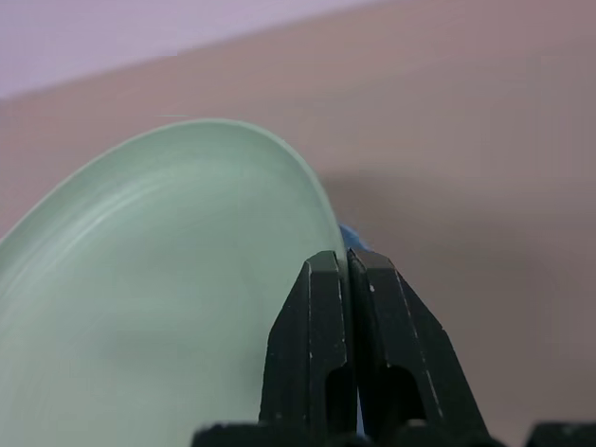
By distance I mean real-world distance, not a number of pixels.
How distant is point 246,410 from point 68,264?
0.139m

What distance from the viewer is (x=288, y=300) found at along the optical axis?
0.076 metres

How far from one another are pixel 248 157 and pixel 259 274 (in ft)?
0.186

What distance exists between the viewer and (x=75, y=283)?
0.186 m

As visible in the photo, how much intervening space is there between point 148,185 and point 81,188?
40mm

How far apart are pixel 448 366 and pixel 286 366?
0.091 ft

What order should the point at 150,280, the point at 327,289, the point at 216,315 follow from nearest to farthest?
the point at 327,289, the point at 216,315, the point at 150,280

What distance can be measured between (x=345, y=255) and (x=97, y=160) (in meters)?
0.163

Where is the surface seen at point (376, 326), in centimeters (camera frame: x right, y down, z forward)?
(1.4, 1.9, 6.9)

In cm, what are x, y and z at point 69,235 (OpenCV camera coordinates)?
(-12.2, 0.6, 19.7)

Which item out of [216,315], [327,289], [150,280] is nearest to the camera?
[327,289]

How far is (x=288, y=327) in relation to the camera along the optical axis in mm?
70

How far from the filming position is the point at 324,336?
6.7 centimetres

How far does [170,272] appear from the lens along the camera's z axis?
0.158 m

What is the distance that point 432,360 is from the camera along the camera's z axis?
0.210ft

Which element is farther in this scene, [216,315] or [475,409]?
[216,315]

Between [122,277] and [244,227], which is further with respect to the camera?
[122,277]

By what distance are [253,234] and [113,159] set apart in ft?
0.353

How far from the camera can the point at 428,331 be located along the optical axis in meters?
0.069

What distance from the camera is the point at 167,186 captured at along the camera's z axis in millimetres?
186

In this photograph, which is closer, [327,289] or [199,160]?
[327,289]

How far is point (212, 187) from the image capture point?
16.8cm

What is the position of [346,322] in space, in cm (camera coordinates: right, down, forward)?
(0.9, 1.9, 7.2)
